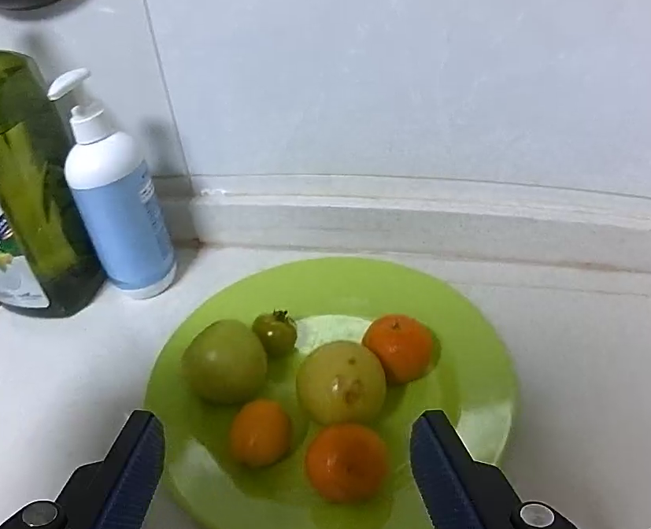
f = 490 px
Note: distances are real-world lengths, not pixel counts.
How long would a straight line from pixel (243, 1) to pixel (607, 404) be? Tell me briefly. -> The Euclidean distance from pixel (243, 1) to pixel (607, 404) measures 0.359 m.
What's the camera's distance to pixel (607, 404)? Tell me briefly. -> Pixel (607, 404) appears at a camera distance of 0.263 m.
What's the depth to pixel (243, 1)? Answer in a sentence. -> In this image, the depth of pixel (243, 1) is roughly 0.298 m.
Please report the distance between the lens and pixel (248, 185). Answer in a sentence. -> Relative to the camera, pixel (248, 185) sits at a depth of 0.396 m.
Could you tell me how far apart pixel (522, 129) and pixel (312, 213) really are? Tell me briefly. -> The distance from pixel (522, 129) to pixel (312, 213) is 0.176 m.
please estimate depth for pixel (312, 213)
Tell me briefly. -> Pixel (312, 213) appears at a camera distance of 0.386 m.
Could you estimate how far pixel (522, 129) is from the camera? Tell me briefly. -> Pixel (522, 129) sits 0.322 m from the camera.
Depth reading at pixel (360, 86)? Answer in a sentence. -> From the look of it, pixel (360, 86) is 0.326 m from the camera.
